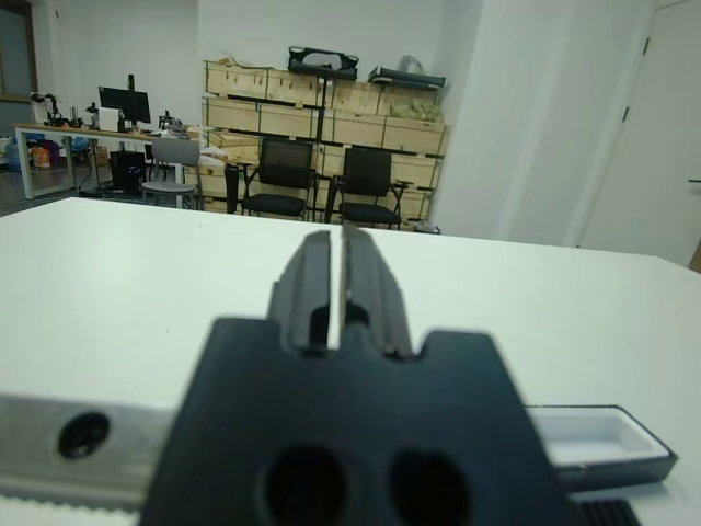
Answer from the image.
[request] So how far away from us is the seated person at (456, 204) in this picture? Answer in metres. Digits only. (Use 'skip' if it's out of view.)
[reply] skip
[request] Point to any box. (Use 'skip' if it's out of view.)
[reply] (596, 439)
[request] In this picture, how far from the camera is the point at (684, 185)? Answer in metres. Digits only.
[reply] 1.76
